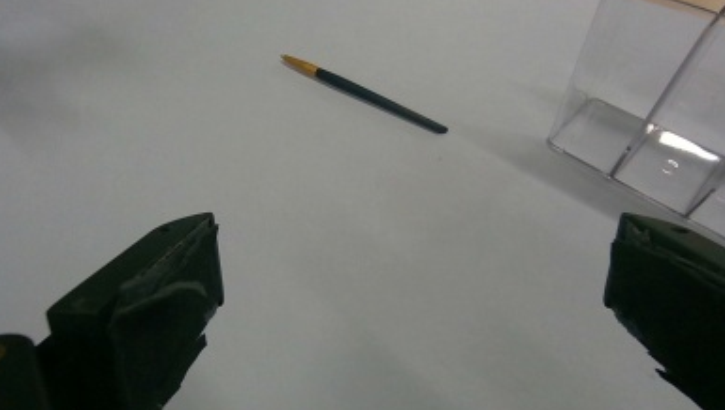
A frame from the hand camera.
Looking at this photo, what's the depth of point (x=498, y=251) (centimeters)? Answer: 21.3 centimeters.
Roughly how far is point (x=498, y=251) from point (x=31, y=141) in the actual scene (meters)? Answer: 0.330 meters.
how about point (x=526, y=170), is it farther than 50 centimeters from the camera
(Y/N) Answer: N.
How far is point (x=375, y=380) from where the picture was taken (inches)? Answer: 7.2 inches.
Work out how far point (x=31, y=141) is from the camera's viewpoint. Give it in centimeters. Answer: 30.0 centimeters.
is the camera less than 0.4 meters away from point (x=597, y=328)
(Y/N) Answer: Y.
